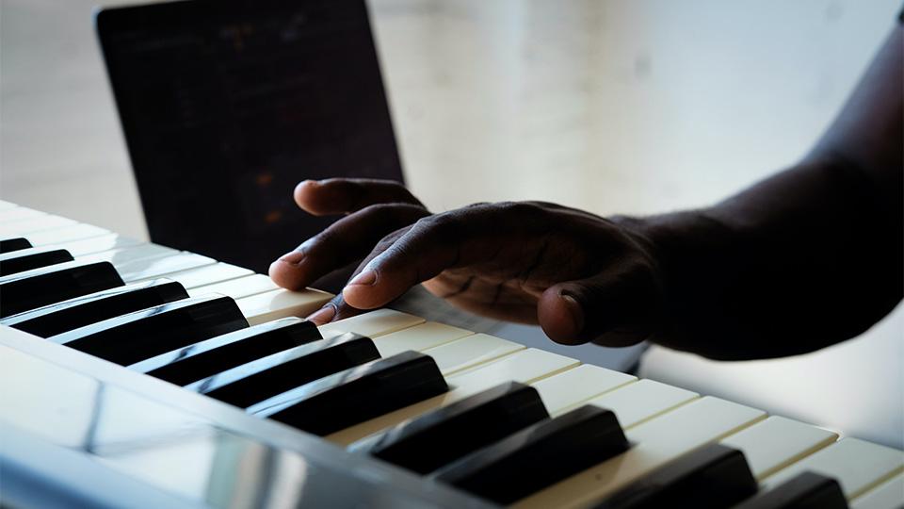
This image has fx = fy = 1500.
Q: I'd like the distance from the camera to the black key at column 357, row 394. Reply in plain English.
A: The depth of the black key at column 357, row 394 is 54.0 centimeters.
